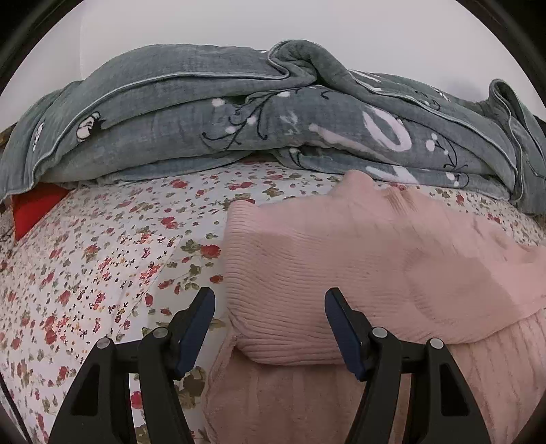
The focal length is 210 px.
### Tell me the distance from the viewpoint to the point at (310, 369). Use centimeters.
about 10.1 cm

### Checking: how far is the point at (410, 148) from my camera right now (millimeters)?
about 265 mm

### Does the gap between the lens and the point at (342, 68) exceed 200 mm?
yes

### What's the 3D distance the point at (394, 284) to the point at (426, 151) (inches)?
about 10.9 in

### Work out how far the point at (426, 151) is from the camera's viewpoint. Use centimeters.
about 26.2 cm

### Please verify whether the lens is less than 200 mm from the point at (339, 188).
no

